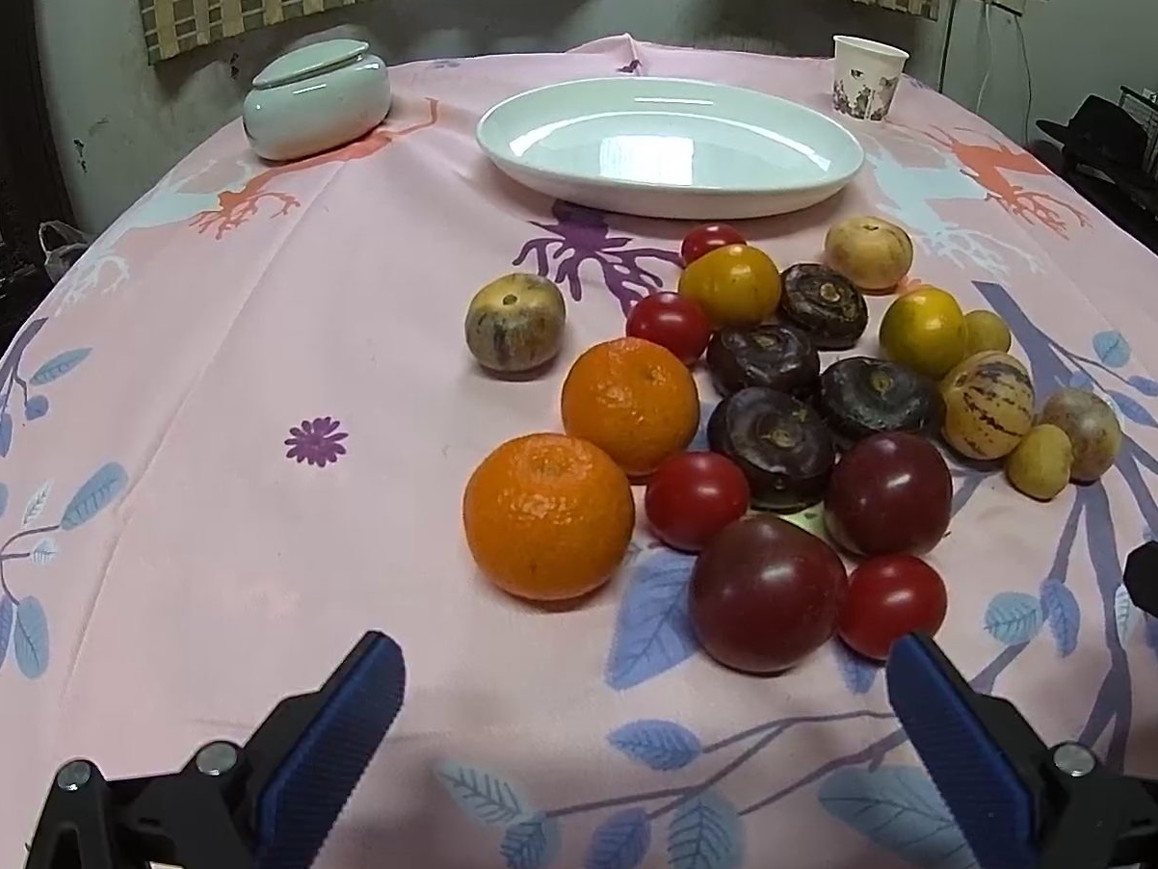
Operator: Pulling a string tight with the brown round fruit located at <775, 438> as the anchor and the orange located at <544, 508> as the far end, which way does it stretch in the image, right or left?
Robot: Left
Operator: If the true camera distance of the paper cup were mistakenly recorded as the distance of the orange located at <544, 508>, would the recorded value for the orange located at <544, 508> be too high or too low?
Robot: Too high
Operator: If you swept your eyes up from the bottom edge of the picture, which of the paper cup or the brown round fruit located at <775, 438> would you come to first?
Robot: The brown round fruit
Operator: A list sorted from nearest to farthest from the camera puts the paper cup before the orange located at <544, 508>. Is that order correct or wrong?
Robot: Wrong
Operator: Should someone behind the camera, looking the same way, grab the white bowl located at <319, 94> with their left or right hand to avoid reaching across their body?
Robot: Left
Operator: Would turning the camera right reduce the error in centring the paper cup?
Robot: Yes
